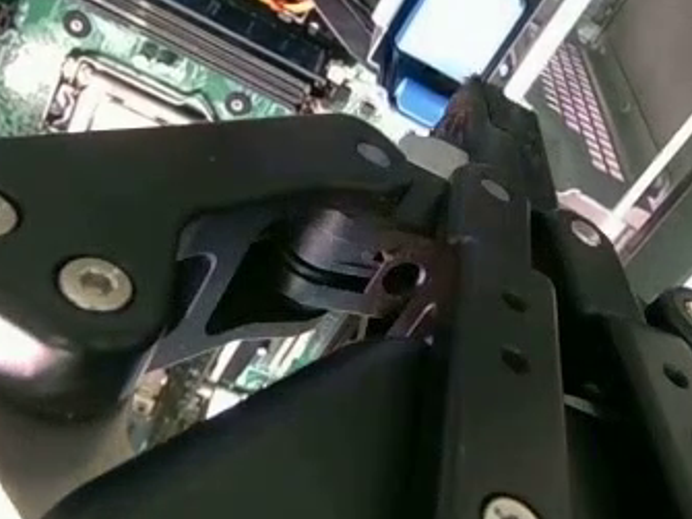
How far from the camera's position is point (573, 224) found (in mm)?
130

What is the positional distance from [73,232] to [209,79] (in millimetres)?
298

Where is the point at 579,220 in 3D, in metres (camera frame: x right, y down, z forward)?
(0.039, -0.006, 0.133)

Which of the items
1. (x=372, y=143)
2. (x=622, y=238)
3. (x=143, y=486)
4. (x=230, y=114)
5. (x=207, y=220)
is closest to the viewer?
(x=143, y=486)

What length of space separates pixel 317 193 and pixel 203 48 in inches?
10.31

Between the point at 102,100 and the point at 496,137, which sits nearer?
the point at 496,137

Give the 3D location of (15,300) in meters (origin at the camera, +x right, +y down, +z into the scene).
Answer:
(-0.027, 0.003, 0.071)

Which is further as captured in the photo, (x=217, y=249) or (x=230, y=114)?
(x=230, y=114)

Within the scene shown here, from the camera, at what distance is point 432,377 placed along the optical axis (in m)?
0.09

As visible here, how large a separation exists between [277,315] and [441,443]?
1.86 inches

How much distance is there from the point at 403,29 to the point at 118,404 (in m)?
0.15

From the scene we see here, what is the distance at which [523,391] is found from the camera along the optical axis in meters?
0.08

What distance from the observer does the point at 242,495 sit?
0.07 m

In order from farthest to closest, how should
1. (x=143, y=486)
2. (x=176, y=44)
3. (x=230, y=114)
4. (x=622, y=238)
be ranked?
(x=230, y=114) → (x=176, y=44) → (x=622, y=238) → (x=143, y=486)

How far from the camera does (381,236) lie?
115mm

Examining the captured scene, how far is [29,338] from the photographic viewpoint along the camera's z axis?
0.07 metres

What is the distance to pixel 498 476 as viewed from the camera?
0.234 feet

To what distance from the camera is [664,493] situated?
0.08 m

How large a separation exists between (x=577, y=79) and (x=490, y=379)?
0.792 feet

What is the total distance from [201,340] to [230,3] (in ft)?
0.79

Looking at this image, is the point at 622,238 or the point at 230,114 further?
the point at 230,114

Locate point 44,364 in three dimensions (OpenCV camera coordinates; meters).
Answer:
(-0.025, 0.009, 0.071)

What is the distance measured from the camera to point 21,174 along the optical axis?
83 mm
